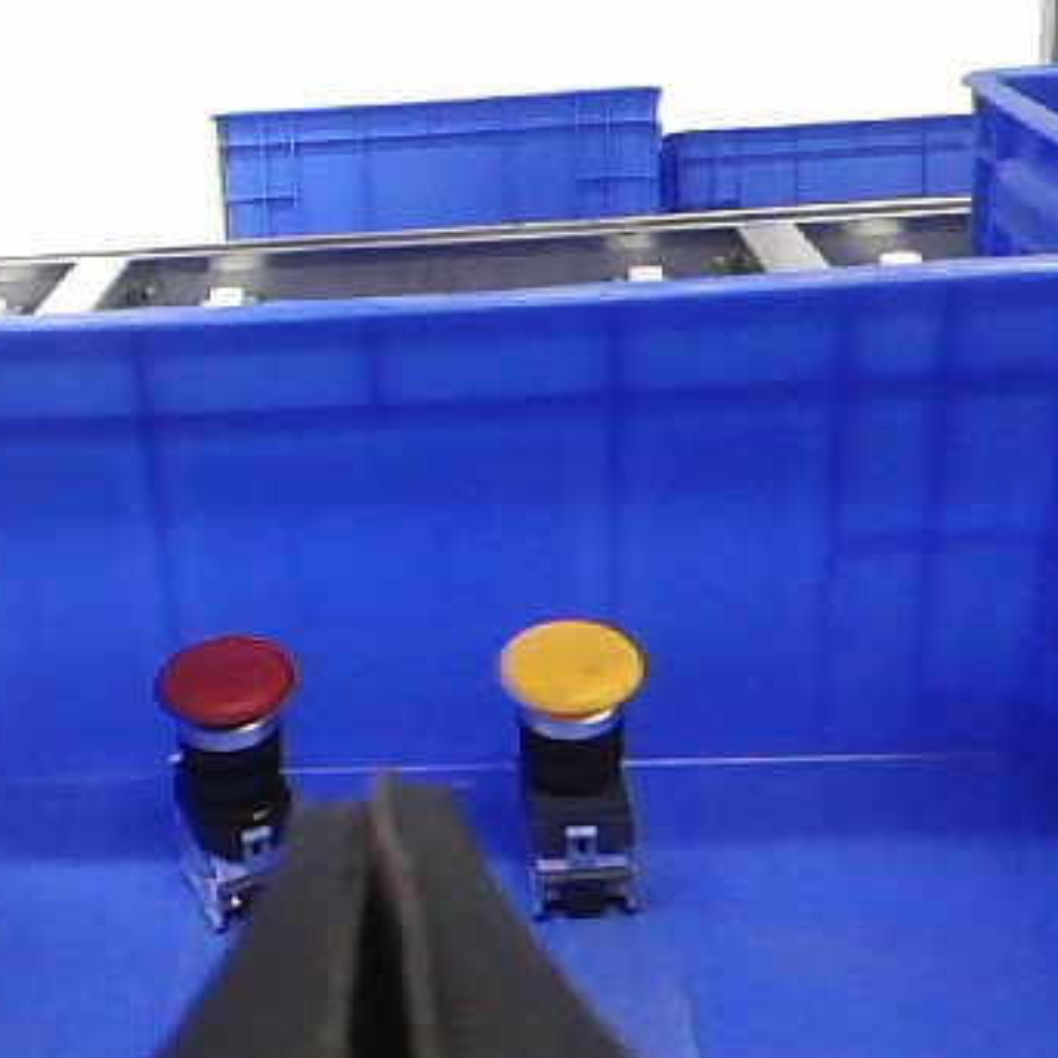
Question: Suppose two grippers wait at opposite side edges of the image. Which one, left or right, has the shorter reach to the red button located at (233, 682)?
A: left B: right
Answer: A

Question: To push the red button located at (233, 682) off the farther of the photo's left and right edges, which side of it do I poke, left or right?
A: left B: right
Answer: A

